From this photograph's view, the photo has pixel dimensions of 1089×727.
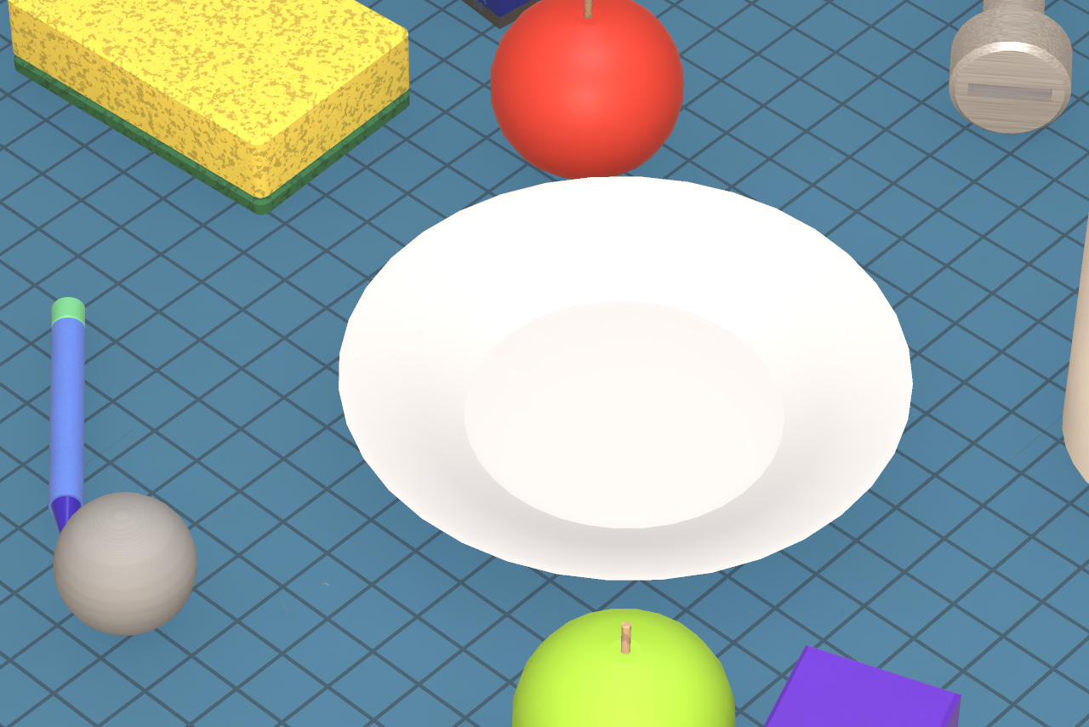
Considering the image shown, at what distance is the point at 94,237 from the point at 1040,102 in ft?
0.973

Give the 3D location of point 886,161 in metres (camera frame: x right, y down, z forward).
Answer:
(0.107, -0.063, 1.349)

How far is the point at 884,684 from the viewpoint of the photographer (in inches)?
45.06

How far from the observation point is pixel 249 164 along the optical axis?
4.316ft

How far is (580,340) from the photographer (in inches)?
50.61

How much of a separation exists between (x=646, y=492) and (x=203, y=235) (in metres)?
0.174

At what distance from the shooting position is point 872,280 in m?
1.279

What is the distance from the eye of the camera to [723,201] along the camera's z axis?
51.36 inches

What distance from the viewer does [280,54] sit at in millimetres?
1336

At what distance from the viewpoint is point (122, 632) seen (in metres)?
1.191

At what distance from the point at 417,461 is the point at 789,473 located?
107 millimetres

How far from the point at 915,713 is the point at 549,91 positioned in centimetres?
26.0

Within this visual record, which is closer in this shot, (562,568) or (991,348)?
(562,568)

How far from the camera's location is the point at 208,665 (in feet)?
3.932

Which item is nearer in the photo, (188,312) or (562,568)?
(562,568)

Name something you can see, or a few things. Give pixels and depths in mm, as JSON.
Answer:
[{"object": "ball", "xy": [125, 563], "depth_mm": 1178}]

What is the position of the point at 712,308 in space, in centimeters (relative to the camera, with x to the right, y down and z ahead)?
(5.0, -1.6, 129.4)
